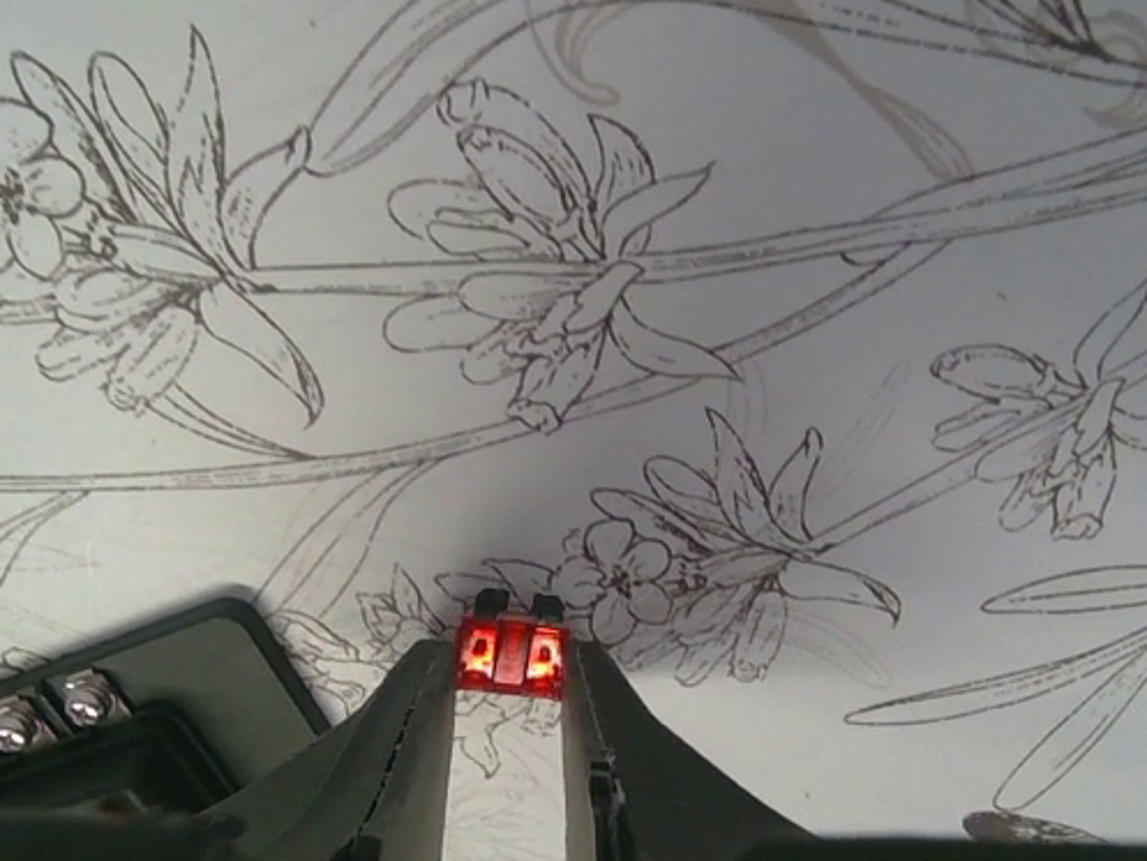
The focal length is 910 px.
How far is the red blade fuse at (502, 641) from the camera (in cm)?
14.6
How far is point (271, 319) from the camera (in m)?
0.126
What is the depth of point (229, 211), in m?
0.119
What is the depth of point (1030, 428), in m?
0.132
